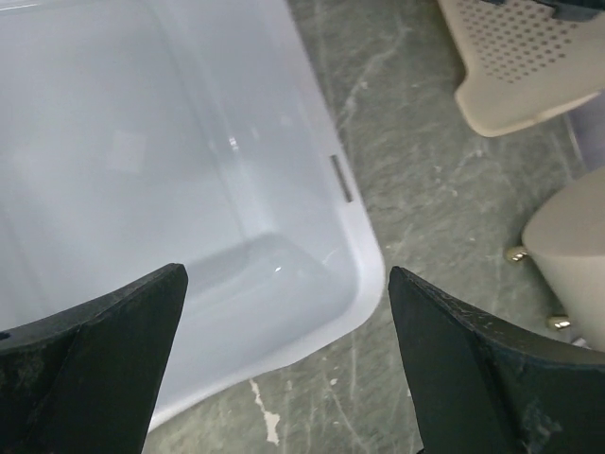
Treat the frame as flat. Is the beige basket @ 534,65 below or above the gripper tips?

above

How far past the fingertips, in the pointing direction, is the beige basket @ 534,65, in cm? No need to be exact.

33cm

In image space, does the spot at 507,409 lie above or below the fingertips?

below

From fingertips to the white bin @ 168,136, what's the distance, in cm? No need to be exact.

29cm

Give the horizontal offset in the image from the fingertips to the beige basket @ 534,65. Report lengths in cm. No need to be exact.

right 26cm

